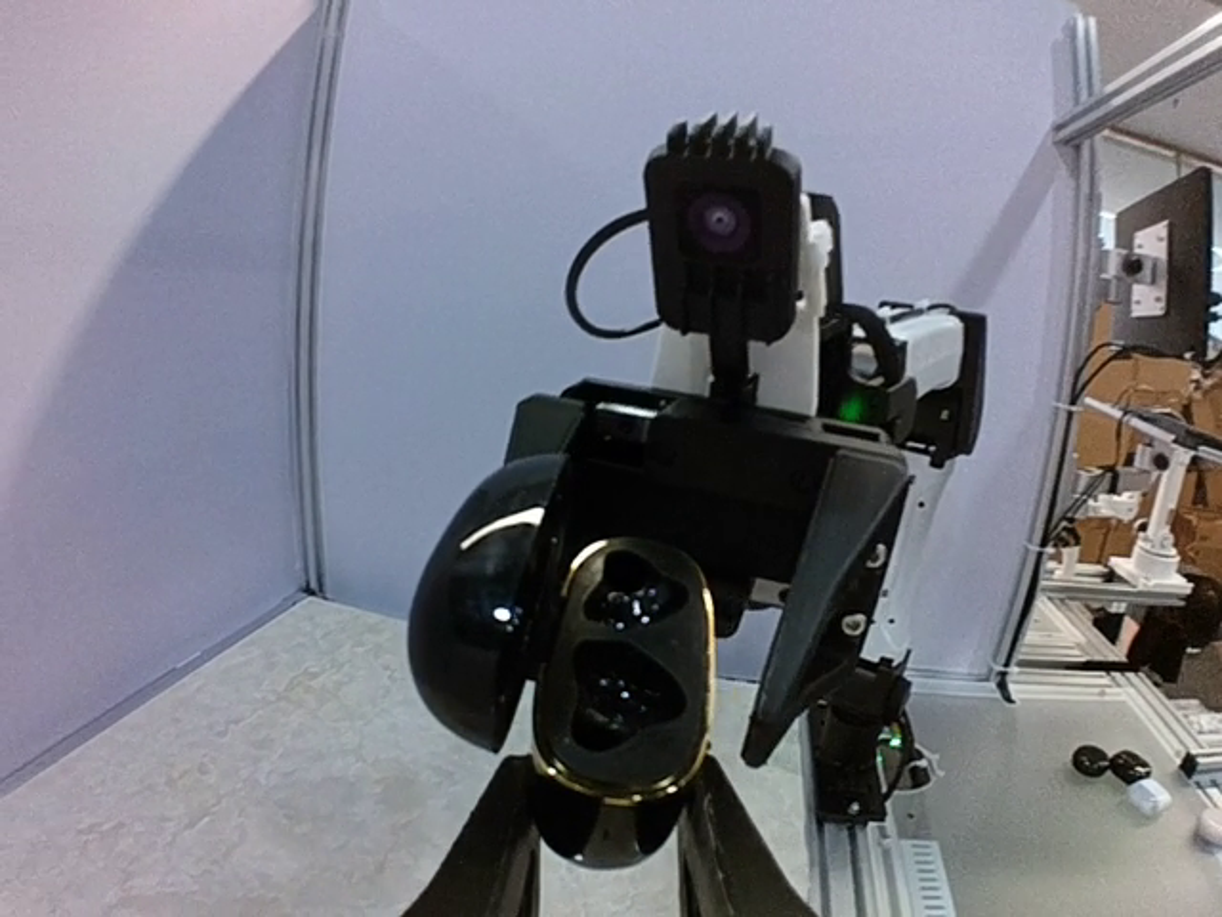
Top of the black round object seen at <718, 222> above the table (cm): 46
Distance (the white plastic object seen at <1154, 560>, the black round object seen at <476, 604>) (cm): 146
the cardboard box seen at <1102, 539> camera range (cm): 110
